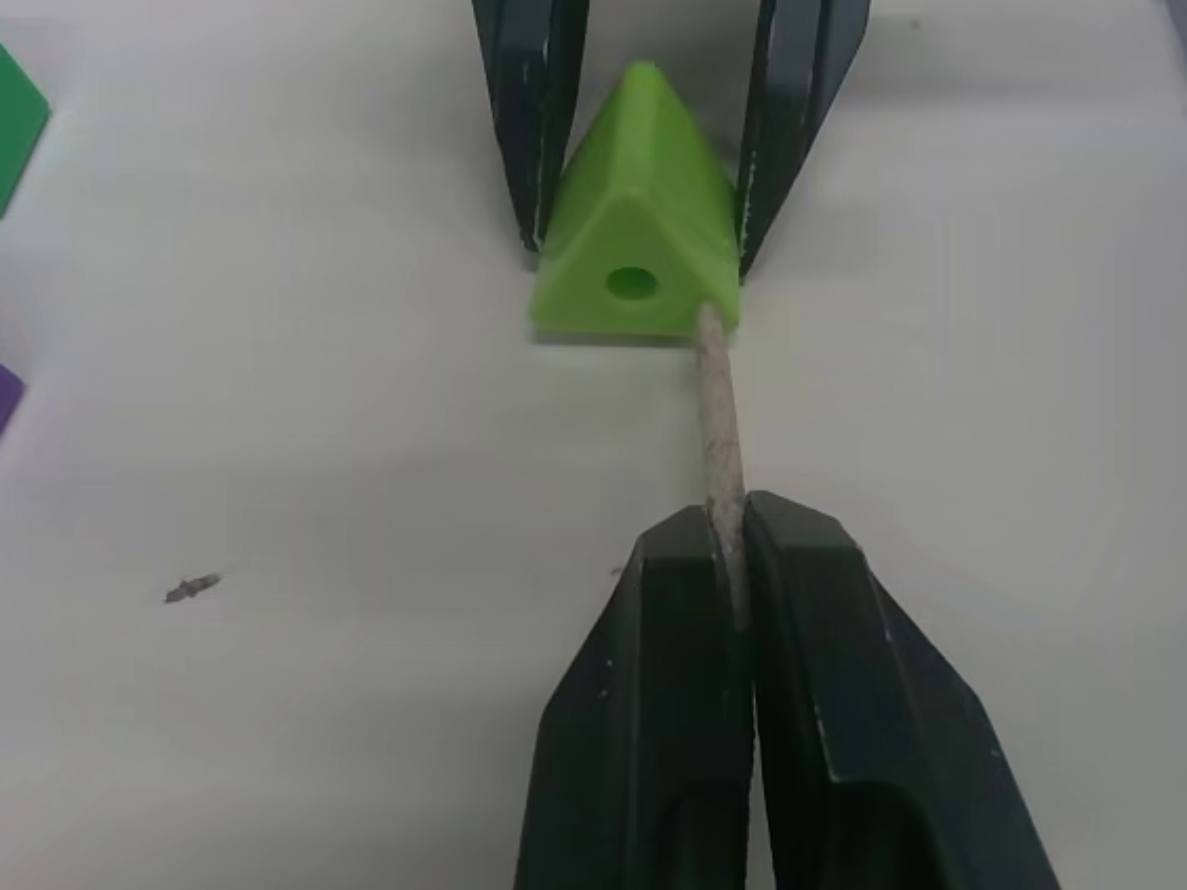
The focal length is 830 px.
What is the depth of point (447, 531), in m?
0.12
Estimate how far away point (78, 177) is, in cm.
15.0
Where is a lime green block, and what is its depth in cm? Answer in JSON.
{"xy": [636, 217], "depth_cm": 11.0}
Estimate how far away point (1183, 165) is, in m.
0.15
